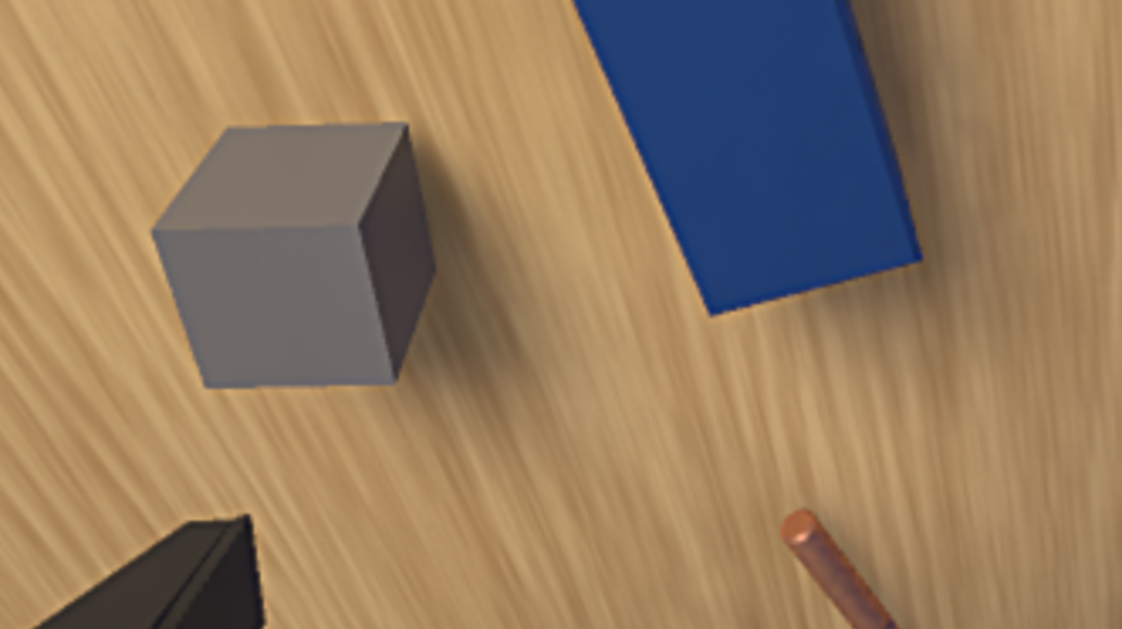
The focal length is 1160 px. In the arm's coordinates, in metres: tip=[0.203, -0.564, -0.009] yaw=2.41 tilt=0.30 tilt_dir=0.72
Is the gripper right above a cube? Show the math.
Cube: at (299, 255)
Going straight down, the gripper lands at: (713, 212)
Error right in the picture ≈ -0.050 m
Error up in the picture ≈ 0.010 m, after correcting for the viewing angle (in raw pixels, the point is below the landing spot)
Picture right, in the arm's axes = (cos(yaw), sin(yaw)) = (cos(2.41), sin(2.41)) = (-0.744, 0.668)
Picture up, in the arm's axes = (-sin(yaw), cos(yaw)) = (-0.668, -0.744)
Move = error right × picture right + error up × picture up = -0.050 × (-0.744, 0.668) + 0.010 × (-0.668, -0.744) = (0.031, -0.041) m
Target = tip + move = (0.203, -0.564) + (0.031, -0.041) = (0.234, -0.605) m
Length of the move = √(0.031² + (-0.041)²) = 0.051 m
Lined up (within 0.02 m)? 0.051 ≥ 0.02, so no
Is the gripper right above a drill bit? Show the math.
Drill bit: at (866, 613)
Going straight down, the gripper lands at: (713, 212)
Error right in the picture ≈ 0.025 m
Error up in the picture ≈ -0.079 m
Picture right, in the arm's axes = (cos(yaw), sin(yaw)) = (cos(2.41), sin(2.41)) = (-0.744, 0.668)
Picture up, in the arm's axes = (-sin(yaw), cos(yaw)) = (-0.668, -0.744)
Move = error right × picture right + error up × picture up = 0.025 × (-0.744, 0.668) + (-0.079) × (-0.668, -0.744) = (0.034, 0.075) m
Target = tip + move = (0.203, -0.564) + (0.034, 0.075) = (0.237, -0.489) m
Length of the move = √(0.034² + 0.075²) = 0.082 m
Lined up (within 0.02 m)? 0.082 ≥ 0.02, so no
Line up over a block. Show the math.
Block: at (731, 38)
Going straight down, the gripper lands at: (713, 212)
Error right in the picture ≈ 0.003 m
Error up in the picture ≈ 0.039 m
Picture right, in the arm's axes = (cos(yaw), sin(yaw)) = (cos(2.41), sin(2.41)) = (-0.744, 0.668)
Picture up, in the arm's axes = (-sin(yaw), cos(yaw)) = (-0.668, -0.744)
Move = error right × picture right + error up × picture up = 0.003 × (-0.744, 0.668) + 0.039 × (-0.668, -0.744) = (-0.028, -0.027) m
Target = tip + move = (0.203, -0.564) + (-0.028, -0.027) = (0.175, -0.591) m
Length of the move = √((-0.028)² + (-0.027)²) = 0.039 m
Lined up before moving (within 0.02 m)? 0.039 ≥ 0.02, so no
